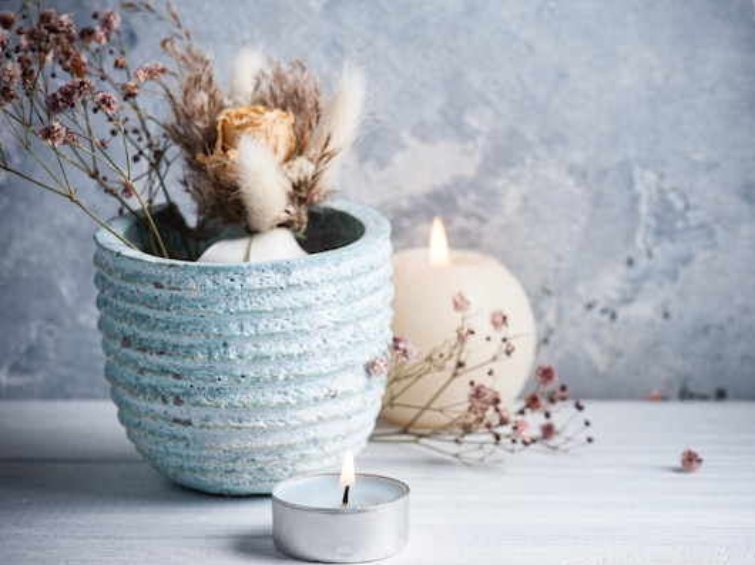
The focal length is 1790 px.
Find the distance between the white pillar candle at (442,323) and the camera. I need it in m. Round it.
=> 0.62
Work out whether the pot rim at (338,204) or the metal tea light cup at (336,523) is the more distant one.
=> pot rim
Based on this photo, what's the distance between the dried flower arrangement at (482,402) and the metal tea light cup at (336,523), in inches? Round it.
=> 4
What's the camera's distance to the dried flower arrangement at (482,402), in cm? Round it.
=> 60
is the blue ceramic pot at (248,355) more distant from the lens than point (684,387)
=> no
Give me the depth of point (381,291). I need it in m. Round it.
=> 0.56
